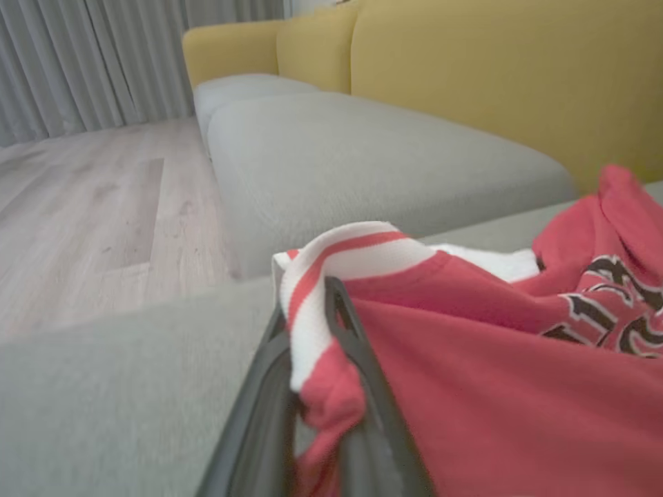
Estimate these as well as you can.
Compare the spot at x=641, y=143 with the spot at x=152, y=128: which one is closer to the camera?
spot at x=641, y=143
the depth at the spot at x=395, y=161 (inches)?
21.9
Camera distance of the spot at x=24, y=357 (inches)?
8.8
Which of the two, the spot at x=586, y=132 or the spot at x=284, y=349, is further from the camera?
spot at x=586, y=132
